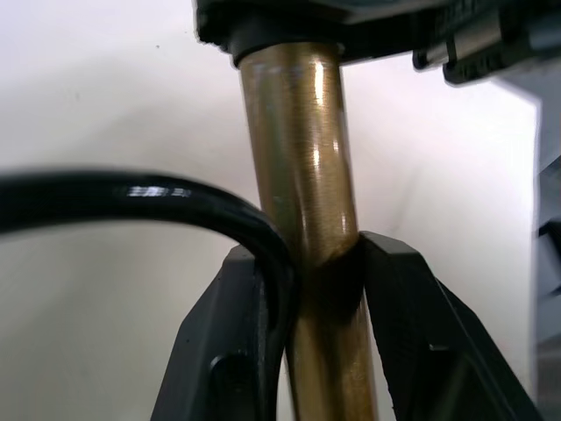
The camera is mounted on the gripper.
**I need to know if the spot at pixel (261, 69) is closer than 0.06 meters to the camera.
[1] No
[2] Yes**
1

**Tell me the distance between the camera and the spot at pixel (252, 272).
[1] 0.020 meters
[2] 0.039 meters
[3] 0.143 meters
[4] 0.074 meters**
4

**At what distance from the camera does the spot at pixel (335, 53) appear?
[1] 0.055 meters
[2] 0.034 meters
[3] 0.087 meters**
3

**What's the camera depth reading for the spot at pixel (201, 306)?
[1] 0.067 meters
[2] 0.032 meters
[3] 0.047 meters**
1

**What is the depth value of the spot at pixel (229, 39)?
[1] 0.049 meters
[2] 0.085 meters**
2

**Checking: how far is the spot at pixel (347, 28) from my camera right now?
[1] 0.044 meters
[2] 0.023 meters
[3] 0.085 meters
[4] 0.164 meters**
3

